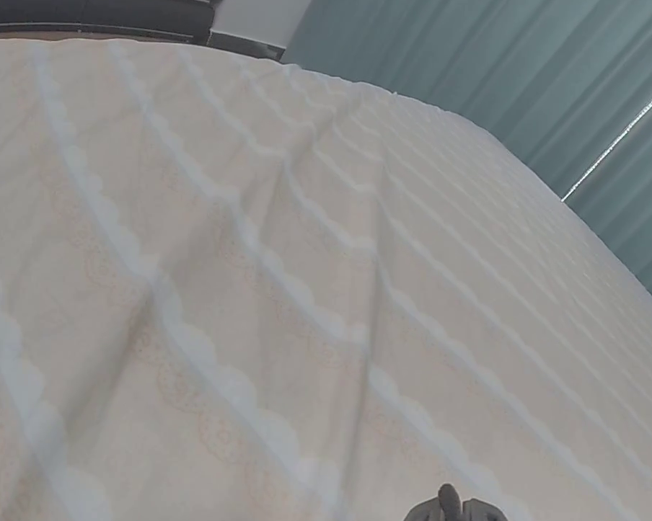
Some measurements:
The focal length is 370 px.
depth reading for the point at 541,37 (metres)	1.166
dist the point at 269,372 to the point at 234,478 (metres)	0.055
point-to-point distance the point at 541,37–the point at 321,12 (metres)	1.224
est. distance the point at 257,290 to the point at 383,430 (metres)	0.106
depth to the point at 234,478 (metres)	0.140
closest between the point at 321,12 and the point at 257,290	point at 257,290
